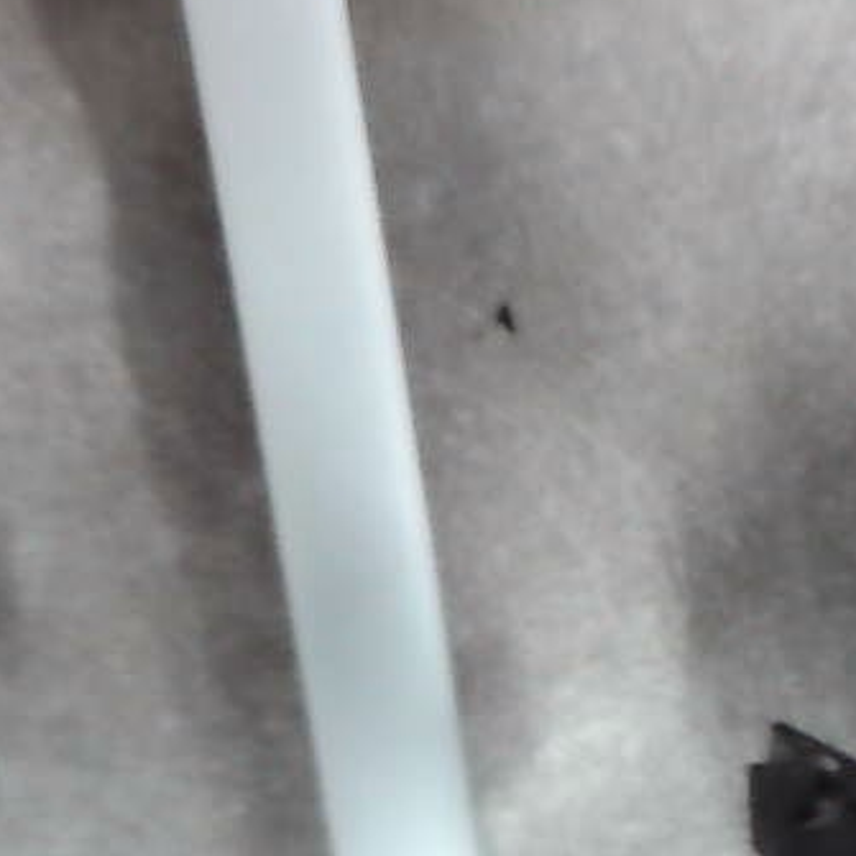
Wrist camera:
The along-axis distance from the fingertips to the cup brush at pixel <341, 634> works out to 22 mm.
